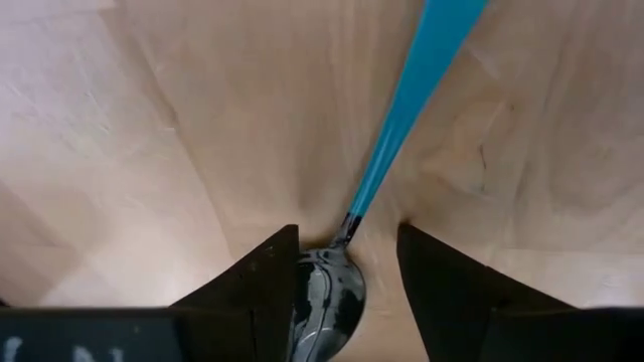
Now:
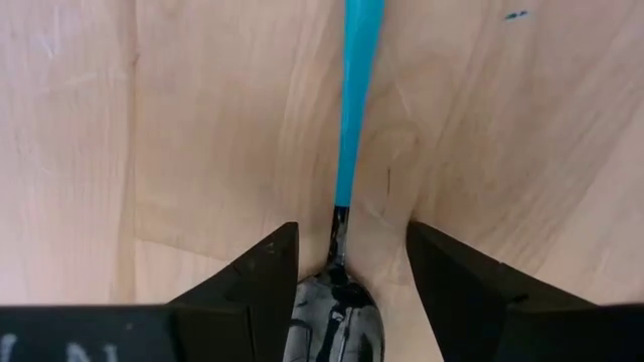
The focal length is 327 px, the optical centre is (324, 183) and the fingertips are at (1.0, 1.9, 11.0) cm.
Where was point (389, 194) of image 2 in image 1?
[486, 170]
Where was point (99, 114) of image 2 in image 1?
[167, 164]
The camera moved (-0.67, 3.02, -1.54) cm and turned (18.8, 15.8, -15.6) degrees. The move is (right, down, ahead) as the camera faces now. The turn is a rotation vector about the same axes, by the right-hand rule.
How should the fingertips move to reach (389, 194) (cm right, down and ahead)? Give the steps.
Match in image 1: (486, 170)
Lens distortion: small
Corrected for the turn = (486, 170) rotated by (-18.8, -15.8, 15.6) degrees = (375, 307)
Disparity in y = 307 − 194 = 113 px
Pixels from centre = 307 − 183 = 124 px
Depth = (focal length × move down − pixels from centre × move ahead) ÷ disparity = (327 × 3.02 − 124 × (-1.54)) ÷ 113 = (987.54 − (-190.96)) ÷ 113 = 1178.5 ÷ 113 = 10.4 cm
Right of the camera = (x − centre x) × depth ÷ focal length = (389 − 324) × 10.4 ÷ 327 = 2.1 cm
Down from the camera = (y − centre y) × depth ÷ focal length = (194 − 183) × 10.4 ÷ 327 = 0.3 cm
Offset = (right, down, depth) − fingertips = (2.1, 0.3, 10.4) − (1.0, 1.9, 11.0) = (1.1, -1.6, -0.6) cm
Would closing now pinch that exact spot? maybe
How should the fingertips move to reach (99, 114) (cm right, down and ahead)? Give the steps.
Match in image 1: (167, 164)
Lens distortion: small
Corrected for the turn = (167, 164) rotated by (-18.8, -15.8, 15.6) degrees = (31, 214)
Disparity in y = 214 − 114 = 100 px
Pixels from centre = 214 − 183 = 31 px
Depth = (focal length × move down − pixels from centre × move ahead) ÷ disparity = (327 × 3.02 − 31 × (-1.54)) ÷ 100 = (987.54 − (-47.74)) ÷ 100 = 1035.28 ÷ 100 = 10.4 cm
Right of the camera = (x − centre x) × depth ÷ focal length = (99 − 324) × 10.4 ÷ 327 = -7.2 cm
Down from the camera = (y − centre y) × depth ÷ focal length = (114 − 183) × 10.4 ÷ 327 = -2.2 cm
Offset = (right, down, depth) − fingertips = (-7.2, -2.2, 10.4) − (1.0, 1.9, 11.0) = (-8.2, -4.1, -0.6) cm
Would closing now pinch that exact spot? no
